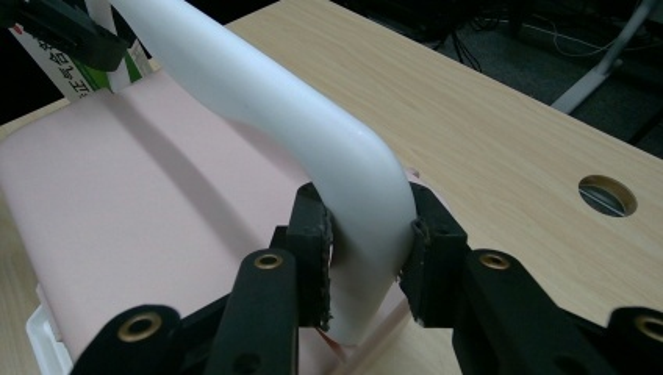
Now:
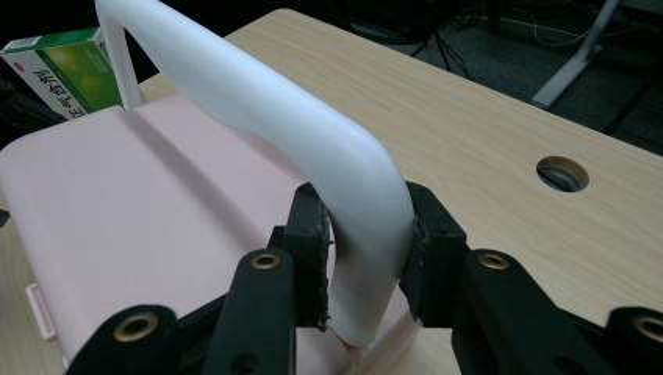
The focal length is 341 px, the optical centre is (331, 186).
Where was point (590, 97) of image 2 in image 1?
[606, 112]
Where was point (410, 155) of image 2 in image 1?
[440, 161]
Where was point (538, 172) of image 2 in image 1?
[580, 192]
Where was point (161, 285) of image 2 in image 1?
hidden
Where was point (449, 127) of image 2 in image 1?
[483, 134]
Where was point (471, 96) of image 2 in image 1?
[507, 102]
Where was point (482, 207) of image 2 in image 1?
[519, 225]
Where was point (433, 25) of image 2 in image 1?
[451, 25]
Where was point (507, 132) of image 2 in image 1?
[546, 144]
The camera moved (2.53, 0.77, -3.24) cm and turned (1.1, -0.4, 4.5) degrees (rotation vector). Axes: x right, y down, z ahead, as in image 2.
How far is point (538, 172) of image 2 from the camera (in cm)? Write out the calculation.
Same point in image 1: (580, 192)
Lens distortion: small
Corrected for the turn = (580, 192) rotated by (-1.1, 0.4, -4.5) degrees = (584, 179)
Shift in x = 584 - 538 = 46 px
Pixels from centre = 584 - 331 = 253 px
Depth = (focal length * move right - pixels from centre * move ahead) / shift = (341 * 2.53 - 253 * (-3.24)) / 46 = (862.73 - (-819.72)) / 46 = 1682.45 / 46 = 36.6 cm
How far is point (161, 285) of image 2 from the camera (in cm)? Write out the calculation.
Same point in image 1: hidden, so can't triangulate
Depth: about 15.9 cm
